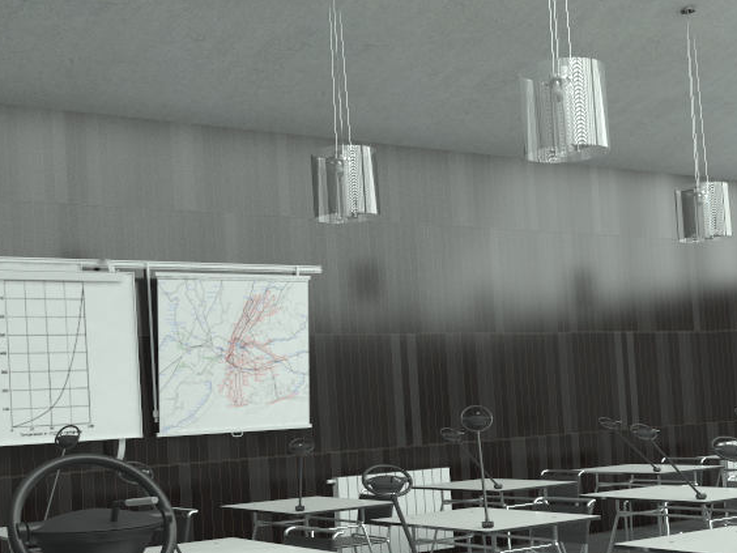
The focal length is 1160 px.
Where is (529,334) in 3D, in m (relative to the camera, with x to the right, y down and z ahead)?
(1.36, 0.49, 9.77)

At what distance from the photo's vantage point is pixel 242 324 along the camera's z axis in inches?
317

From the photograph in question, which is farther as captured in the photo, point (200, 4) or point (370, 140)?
point (370, 140)

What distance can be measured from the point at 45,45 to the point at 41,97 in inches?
22.9

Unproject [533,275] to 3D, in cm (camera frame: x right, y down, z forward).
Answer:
(140, -1, 988)

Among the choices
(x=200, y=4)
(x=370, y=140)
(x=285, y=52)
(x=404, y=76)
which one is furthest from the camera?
(x=370, y=140)

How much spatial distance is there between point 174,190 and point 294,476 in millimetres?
2206

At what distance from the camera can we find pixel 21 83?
289 inches

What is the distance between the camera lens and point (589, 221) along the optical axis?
34.0 ft

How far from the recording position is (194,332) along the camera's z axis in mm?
7851

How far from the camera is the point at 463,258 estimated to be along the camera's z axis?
31.1 feet

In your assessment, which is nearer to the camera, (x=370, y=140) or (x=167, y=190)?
(x=167, y=190)

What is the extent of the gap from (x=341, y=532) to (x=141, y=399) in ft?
10.5

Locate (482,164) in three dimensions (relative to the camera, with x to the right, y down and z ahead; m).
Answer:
(0.95, -0.93, 9.75)

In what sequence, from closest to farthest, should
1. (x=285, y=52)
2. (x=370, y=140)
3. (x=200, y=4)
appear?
(x=200, y=4) < (x=285, y=52) < (x=370, y=140)

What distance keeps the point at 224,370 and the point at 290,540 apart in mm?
3042

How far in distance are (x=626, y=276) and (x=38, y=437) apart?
5.66 meters

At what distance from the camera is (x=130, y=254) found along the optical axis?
25.6 ft

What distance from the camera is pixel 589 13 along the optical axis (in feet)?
26.5

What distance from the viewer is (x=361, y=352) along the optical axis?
8.77 metres

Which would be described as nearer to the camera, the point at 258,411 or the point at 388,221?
the point at 258,411

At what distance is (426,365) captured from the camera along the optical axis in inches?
358

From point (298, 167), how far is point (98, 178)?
158 centimetres
